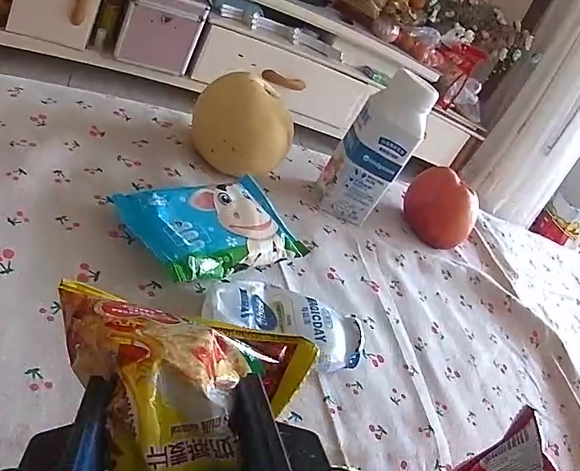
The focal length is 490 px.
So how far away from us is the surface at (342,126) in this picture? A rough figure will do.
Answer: 1.7 metres
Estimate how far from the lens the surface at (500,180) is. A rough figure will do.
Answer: 1.9 metres
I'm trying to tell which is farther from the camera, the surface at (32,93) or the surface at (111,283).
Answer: The surface at (32,93)
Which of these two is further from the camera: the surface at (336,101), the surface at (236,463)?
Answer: The surface at (336,101)
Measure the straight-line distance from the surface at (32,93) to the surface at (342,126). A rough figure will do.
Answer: 1.4 metres
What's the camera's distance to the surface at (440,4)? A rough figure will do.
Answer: 1.7 metres
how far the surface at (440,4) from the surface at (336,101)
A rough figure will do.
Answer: 0.6 metres
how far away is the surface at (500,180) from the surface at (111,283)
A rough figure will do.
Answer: 1.9 metres
